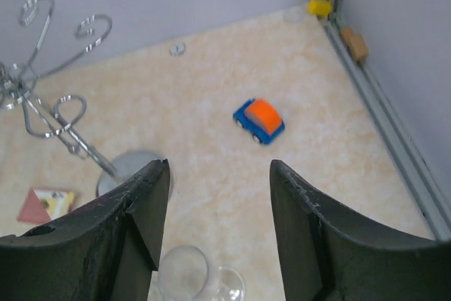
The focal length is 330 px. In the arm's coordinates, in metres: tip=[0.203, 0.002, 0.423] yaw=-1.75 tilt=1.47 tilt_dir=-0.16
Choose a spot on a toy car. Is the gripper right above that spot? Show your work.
Toy car: pixel (257, 118)
Spot straight below the gripper: (272, 290)
Offset right in the picture ≈ 0.000 m
Offset up in the picture ≈ 0.262 m
Picture right, in the arm's axes = (cos(yaw), sin(yaw)) = (cos(-1.75), sin(-1.75)) = (-0.178, -0.984)
Picture up, in the arm's axes = (-sin(yaw), cos(yaw)) = (0.984, -0.178)
Move = offset right × picture right + offset up × picture up = 0.000 × (-0.178, -0.984) + 0.262 × (0.984, -0.178) = (0.258, -0.047) m
Goal = tip + move = (0.203, 0.002) + (0.258, -0.047) = (0.461, -0.045) m
Distance to move = √(0.258² + (-0.047)²) = 0.262 m
Lined up (within 0.02 m)? 0.262 ≥ 0.02, so no
